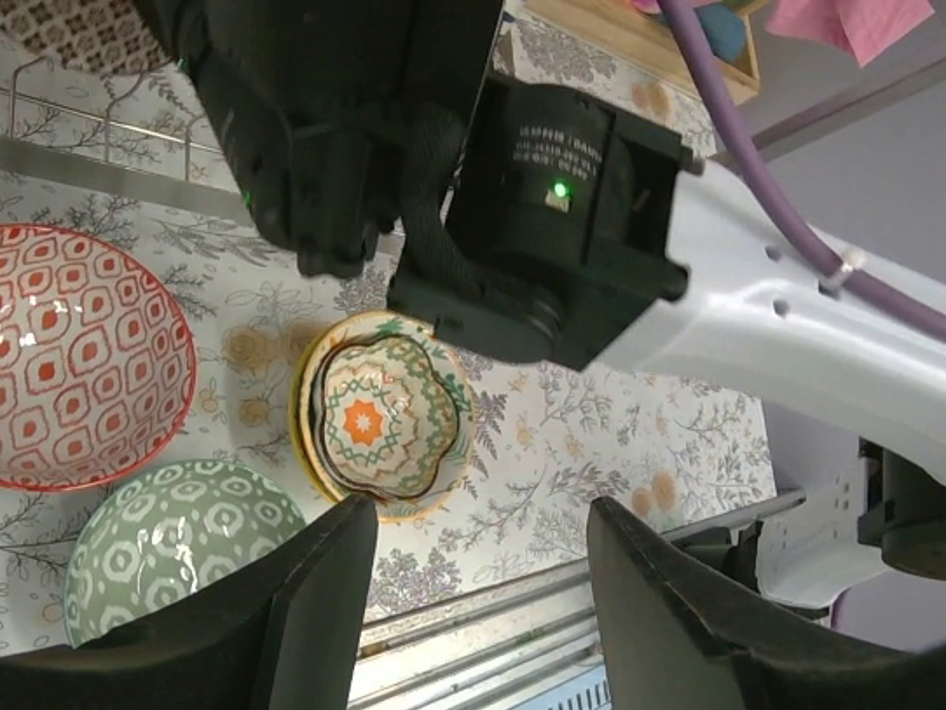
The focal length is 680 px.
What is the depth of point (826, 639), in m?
0.075
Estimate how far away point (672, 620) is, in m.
0.086
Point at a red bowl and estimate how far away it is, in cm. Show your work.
Location: (63, 348)
Opposite edges: (65, 231), (65, 489)
Size in the image = 489 - 231 = 258 px
Real size ≈ 11.5 cm
Distance from the camera = focal length · real size / size in the image = 680 · 11.5 / 258 = 30.3 cm
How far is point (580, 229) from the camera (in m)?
0.198
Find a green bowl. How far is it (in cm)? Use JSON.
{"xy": [191, 522], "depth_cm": 33.2}
